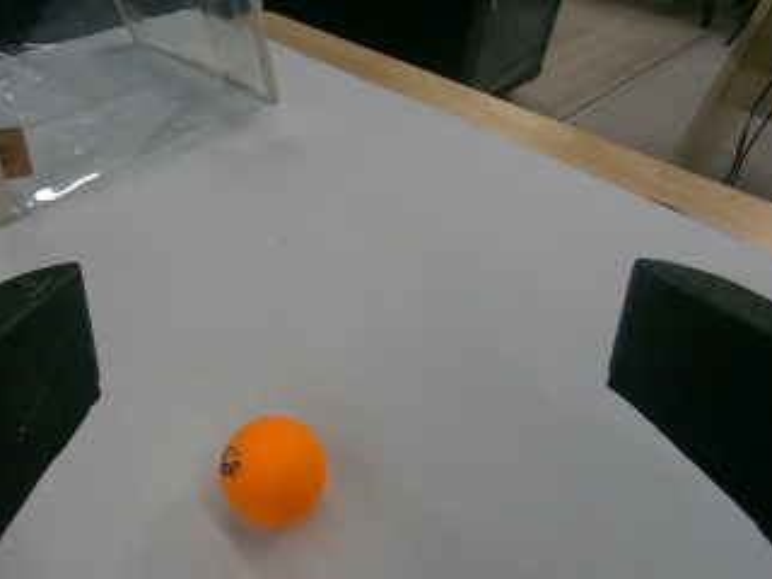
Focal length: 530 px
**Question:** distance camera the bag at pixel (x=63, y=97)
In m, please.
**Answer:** About 0.456 m from the camera.

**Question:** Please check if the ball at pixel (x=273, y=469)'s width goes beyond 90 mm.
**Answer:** No.

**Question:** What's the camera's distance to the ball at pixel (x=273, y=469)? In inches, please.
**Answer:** Approximately 7.3 in.

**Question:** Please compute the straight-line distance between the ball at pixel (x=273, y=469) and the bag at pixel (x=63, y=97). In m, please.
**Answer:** Estimated: 0.410 m.

